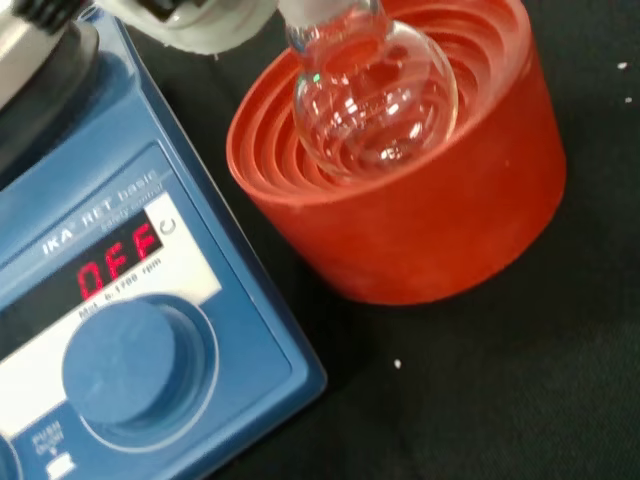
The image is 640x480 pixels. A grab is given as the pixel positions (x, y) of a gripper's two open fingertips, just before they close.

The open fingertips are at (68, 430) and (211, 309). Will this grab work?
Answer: Yes

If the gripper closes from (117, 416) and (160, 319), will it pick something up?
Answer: No

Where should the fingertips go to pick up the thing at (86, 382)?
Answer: [[89, 473], [185, 270]]

